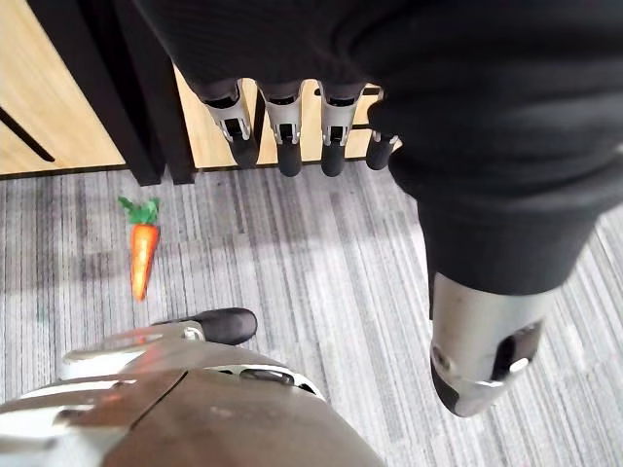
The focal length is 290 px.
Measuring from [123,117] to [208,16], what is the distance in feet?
1.660

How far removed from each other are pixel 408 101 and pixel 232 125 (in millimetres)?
105

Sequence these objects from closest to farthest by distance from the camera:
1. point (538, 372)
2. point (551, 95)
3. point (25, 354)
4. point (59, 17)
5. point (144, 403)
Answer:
1. point (551, 95)
2. point (144, 403)
3. point (59, 17)
4. point (25, 354)
5. point (538, 372)

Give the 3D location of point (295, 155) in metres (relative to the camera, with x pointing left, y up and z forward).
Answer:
(0.015, 0.053, 0.179)

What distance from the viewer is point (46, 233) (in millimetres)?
586

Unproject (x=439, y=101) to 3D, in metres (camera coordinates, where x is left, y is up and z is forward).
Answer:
(-0.022, 0.025, 0.053)

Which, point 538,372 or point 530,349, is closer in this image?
point 530,349

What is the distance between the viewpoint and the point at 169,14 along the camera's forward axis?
67 mm

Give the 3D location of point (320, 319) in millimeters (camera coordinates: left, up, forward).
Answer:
(-2, -170, 650)

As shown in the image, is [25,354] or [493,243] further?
[25,354]

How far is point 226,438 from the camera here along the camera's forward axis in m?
0.110

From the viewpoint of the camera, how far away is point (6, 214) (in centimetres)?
57.9

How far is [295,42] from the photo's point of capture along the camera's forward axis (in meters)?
0.069

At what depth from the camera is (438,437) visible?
64.3cm

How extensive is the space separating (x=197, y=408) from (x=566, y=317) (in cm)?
96.8

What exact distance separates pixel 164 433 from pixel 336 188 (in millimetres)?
659

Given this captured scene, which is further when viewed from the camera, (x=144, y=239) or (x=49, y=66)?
(x=144, y=239)

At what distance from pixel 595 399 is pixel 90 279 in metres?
1.216

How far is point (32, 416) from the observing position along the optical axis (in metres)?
0.120

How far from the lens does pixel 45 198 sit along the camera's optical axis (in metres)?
0.598

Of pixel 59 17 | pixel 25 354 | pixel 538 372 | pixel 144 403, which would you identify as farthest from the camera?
pixel 538 372

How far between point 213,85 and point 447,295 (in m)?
0.099

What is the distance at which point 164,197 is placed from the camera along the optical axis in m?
0.642
